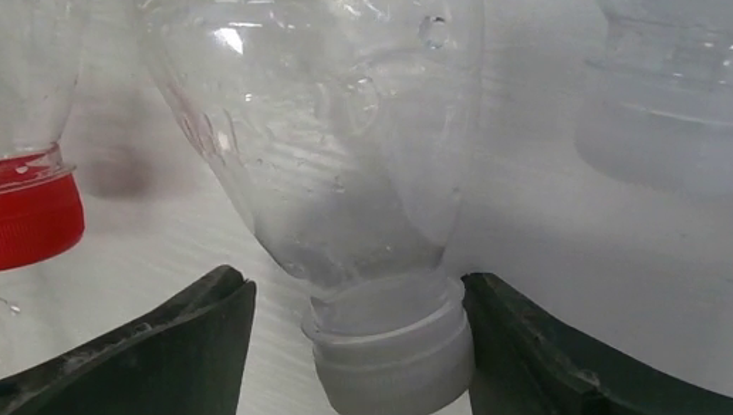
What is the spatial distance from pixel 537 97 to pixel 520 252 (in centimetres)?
3.7

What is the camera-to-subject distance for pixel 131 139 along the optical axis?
0.169m

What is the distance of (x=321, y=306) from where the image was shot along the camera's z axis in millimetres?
118

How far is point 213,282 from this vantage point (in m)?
0.131

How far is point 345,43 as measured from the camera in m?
0.095

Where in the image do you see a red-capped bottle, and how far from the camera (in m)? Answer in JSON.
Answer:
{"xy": [0, 216], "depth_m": 0.138}

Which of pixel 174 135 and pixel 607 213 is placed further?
pixel 174 135

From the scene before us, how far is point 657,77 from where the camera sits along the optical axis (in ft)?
0.314

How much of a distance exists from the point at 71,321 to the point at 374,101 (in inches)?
5.75

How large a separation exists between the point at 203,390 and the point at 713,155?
0.094 meters

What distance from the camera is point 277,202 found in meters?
0.107

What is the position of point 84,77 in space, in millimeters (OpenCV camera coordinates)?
(-78, -36, 168)

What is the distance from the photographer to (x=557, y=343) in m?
0.096

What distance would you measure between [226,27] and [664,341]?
0.119m

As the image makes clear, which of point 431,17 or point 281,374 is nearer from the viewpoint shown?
point 431,17

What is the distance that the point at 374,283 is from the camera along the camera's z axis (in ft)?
0.382

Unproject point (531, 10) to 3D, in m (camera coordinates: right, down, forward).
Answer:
(0.035, -0.042, 0.130)

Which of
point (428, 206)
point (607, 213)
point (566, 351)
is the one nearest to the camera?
point (566, 351)
